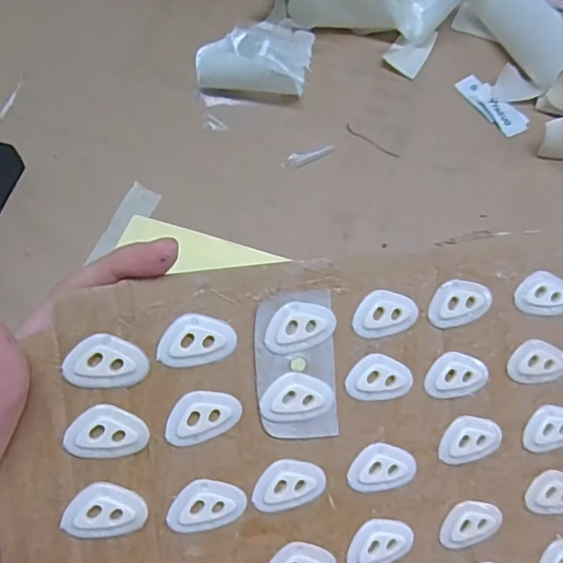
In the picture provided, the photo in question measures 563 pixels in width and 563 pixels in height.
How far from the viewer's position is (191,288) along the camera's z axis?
0.189 m

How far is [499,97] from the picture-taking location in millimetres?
420

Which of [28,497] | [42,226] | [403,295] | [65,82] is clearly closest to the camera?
[28,497]

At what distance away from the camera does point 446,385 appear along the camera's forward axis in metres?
0.209

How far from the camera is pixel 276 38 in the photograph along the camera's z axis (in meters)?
0.436

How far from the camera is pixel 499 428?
213 mm

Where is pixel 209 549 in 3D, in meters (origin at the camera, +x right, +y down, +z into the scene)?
(-0.025, 0.093, 0.189)

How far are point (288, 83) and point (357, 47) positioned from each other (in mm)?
91

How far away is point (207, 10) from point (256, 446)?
1.311 ft

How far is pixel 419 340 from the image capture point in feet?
0.685

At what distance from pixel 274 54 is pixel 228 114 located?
0.218ft

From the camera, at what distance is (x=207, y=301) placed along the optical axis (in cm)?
19.0

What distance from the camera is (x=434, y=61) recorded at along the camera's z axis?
440 mm

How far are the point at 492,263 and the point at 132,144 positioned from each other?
28.6 cm

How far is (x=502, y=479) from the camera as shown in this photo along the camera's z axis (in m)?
0.214

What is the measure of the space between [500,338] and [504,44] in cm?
33.0

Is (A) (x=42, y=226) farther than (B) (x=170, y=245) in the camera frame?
Yes

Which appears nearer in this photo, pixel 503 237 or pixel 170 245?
pixel 170 245

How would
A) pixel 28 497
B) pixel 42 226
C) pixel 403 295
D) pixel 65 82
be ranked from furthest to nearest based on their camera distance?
pixel 65 82 → pixel 42 226 → pixel 403 295 → pixel 28 497

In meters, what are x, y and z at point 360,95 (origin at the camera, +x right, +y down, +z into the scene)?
(0.061, -0.144, 0.421)

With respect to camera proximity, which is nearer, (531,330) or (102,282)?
(102,282)

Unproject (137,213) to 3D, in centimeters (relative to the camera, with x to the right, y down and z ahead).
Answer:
(-9.8, -4.6, 37.0)

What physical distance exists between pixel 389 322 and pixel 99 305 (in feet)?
0.342
